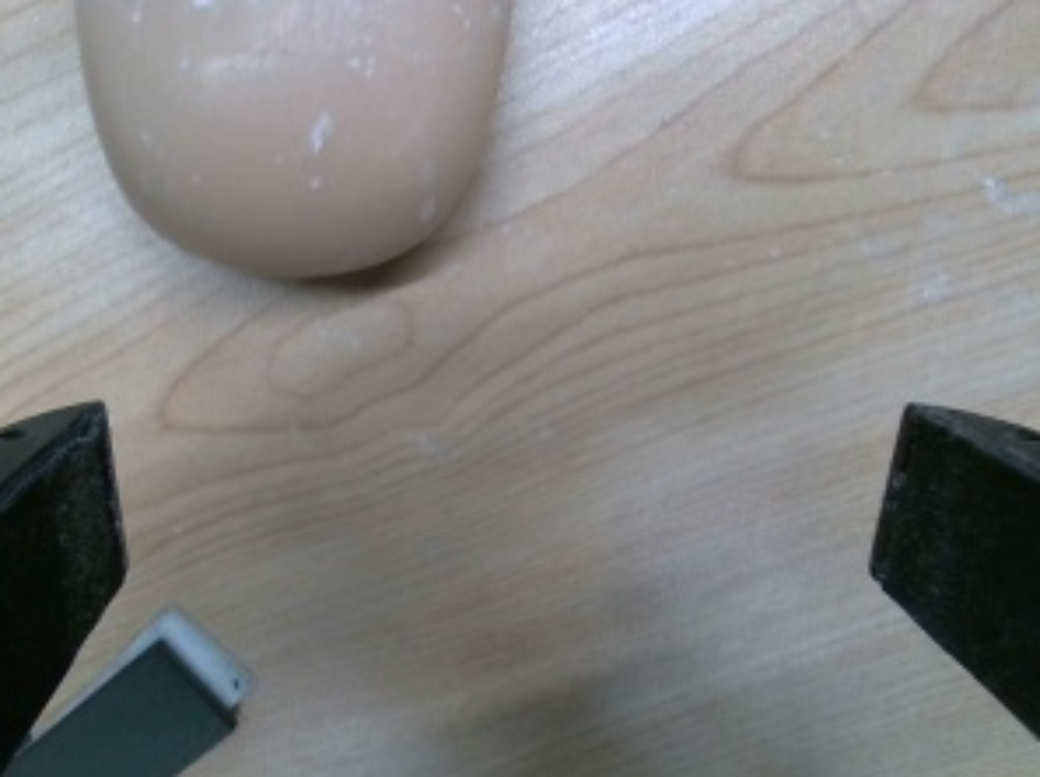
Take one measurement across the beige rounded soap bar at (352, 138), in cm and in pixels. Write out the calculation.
Real size: about 5.1 cm
Endpoints: (103, 138), (488, 138)
Size in the image = 488 - 103 = 385 px
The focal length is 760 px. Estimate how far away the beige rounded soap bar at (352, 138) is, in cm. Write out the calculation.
Distance from the camera = focal length * real size / size in the image = 760 * 5.1 / 385 = 10.1 cm
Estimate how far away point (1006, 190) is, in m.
0.114
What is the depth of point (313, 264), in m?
0.104
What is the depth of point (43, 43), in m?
0.118
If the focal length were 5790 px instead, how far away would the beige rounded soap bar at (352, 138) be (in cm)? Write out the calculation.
Distance from the camera = focal length * real size / size in the image = 5790 * 5.1 / 385 = 76.7 cm
